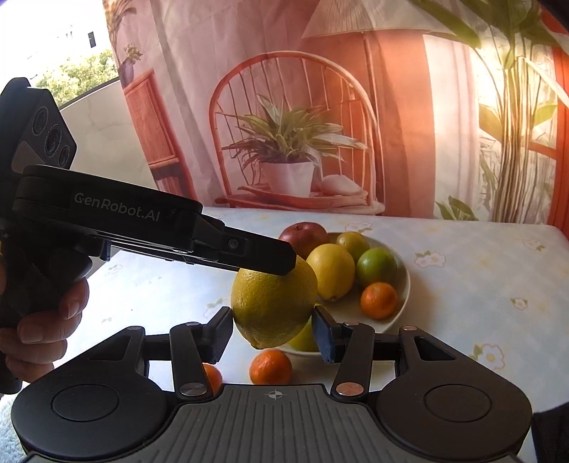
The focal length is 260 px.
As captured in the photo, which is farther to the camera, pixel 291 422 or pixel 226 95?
pixel 226 95

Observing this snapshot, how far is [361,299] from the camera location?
0.260 m

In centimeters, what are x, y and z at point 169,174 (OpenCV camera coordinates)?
(-33.0, -24.0, 79.9)

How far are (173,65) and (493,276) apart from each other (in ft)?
2.636

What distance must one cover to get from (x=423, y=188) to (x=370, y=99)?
0.210 metres

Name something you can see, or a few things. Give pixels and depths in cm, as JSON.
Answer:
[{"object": "flowered tablecloth", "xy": [480, 271], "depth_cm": 26.5}, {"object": "plate", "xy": [404, 284], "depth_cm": 26.0}, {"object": "printed backdrop", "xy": [291, 118], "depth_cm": 51.2}]

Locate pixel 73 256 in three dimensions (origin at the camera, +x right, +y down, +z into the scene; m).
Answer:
(-0.101, 0.004, 0.109)

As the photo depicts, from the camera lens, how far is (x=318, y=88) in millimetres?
446

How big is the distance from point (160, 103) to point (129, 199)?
0.738 meters

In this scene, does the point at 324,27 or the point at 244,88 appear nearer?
the point at 324,27

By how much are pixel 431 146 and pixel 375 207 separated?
184mm

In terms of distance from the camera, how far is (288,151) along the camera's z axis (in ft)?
1.857

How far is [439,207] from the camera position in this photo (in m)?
0.480

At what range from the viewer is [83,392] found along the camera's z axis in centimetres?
4.7

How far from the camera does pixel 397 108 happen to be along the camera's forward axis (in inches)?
15.93

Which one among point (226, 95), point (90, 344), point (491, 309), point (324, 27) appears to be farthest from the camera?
point (226, 95)

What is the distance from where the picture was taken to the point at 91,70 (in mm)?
3465

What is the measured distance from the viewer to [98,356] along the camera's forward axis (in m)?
0.065
